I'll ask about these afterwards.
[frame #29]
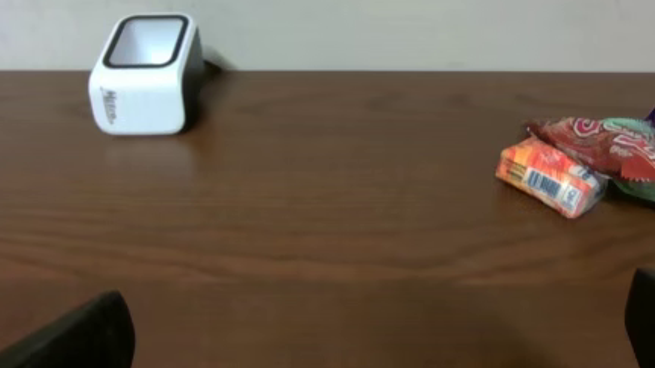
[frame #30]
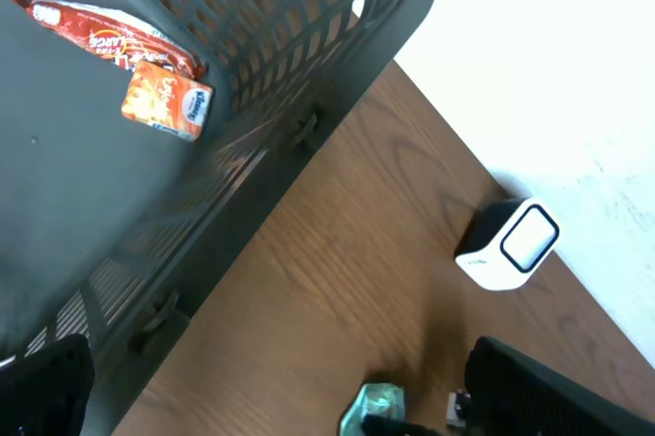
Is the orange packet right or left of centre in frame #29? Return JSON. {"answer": "right"}
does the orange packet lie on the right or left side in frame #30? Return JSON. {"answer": "left"}
